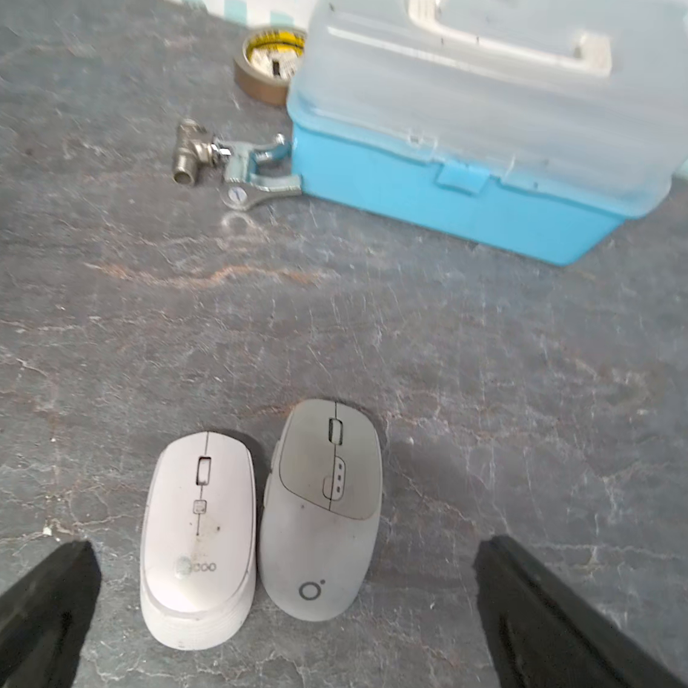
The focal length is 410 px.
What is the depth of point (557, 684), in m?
0.07
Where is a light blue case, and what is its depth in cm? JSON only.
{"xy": [456, 185], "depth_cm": 30.5}
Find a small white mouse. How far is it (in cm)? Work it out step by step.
Location: (198, 543)
Edge pixels: (141, 540), (256, 542)
Span in pixels = √((256 - 141)² + (542 - 540)²) = 115 px
Real span ≈ 5.8 cm
Depth = focal length · real span / span in pixels = 410 · 5.8 / 115 = 20.7 cm
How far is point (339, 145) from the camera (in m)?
0.31
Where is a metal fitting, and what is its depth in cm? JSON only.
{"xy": [198, 153], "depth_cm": 34.8}
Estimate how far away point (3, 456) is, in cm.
24.2
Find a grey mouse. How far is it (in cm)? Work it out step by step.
Location: (320, 511)
Edge pixels: (265, 502), (380, 518)
Span in pixels = √((380 - 265)² + (518 - 502)²) = 116 px
Real span ≈ 6.2 cm
Depth = focal length · real span / span in pixels = 410 · 6.2 / 116 = 21.9 cm
